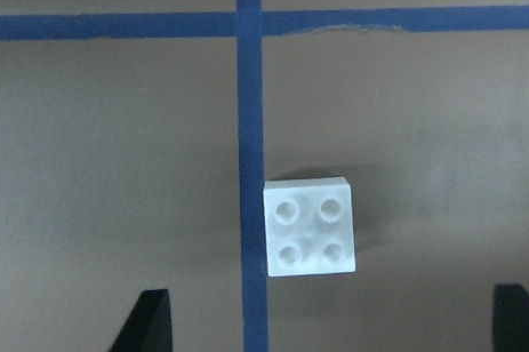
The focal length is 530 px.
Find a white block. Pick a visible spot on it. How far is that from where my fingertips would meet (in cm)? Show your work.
Where the fingertips would meet: pixel (328, 298), depth ~ 16.0 cm
White block: pixel (309, 214), depth ~ 19.6 cm
Forward = object depth - fingertip depth = 19.6 - 16.0 = 3.6 cm
Right of the fingertips ~ -0.5 cm
Down from the fingertips ~ -1.8 cm
Distance = sqrt(forward**2 + right**2 + down**2) = sqrt(3.6**2 + (-0.5)**2 + (-1.8)**2) = 4.1 cm
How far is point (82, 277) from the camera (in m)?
0.217
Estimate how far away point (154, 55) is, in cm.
21.5
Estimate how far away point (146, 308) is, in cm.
13.3
